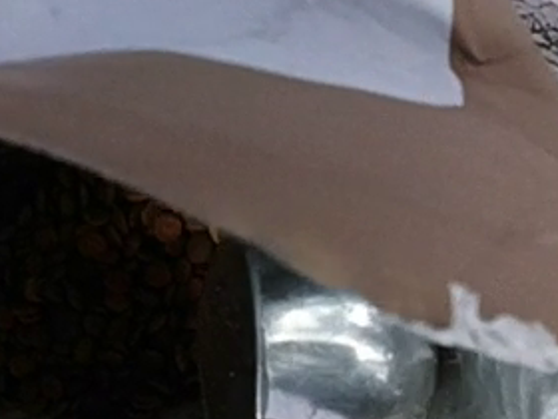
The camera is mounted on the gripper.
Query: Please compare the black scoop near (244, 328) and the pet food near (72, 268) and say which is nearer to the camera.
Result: the black scoop
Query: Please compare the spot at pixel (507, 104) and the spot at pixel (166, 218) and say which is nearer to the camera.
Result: the spot at pixel (507, 104)
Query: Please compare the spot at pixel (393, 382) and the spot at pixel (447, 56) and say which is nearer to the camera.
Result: the spot at pixel (447, 56)
